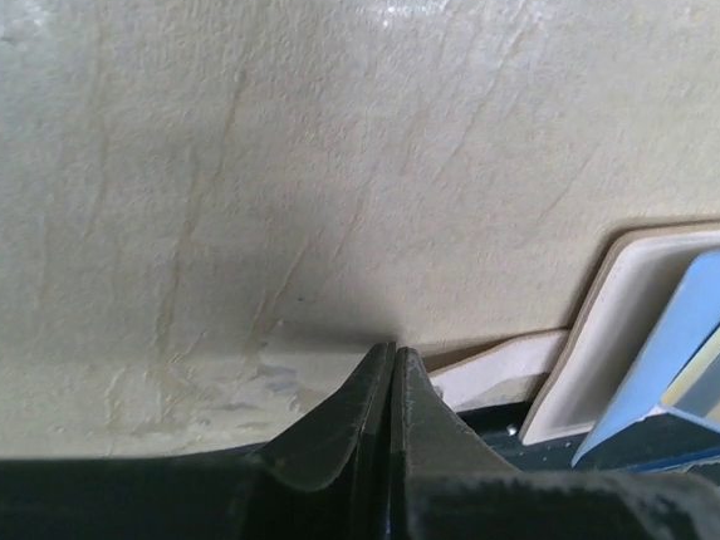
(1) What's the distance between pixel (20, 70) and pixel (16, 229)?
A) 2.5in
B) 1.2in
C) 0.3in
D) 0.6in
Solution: B
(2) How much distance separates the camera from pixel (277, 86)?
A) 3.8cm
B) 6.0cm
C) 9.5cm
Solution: C
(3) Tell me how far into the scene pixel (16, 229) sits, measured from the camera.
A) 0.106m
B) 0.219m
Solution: A
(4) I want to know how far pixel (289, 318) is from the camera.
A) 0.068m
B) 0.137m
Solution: B
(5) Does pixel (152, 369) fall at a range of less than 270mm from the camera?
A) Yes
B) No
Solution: A
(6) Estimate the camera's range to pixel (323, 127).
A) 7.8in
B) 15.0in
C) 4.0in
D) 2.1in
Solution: C
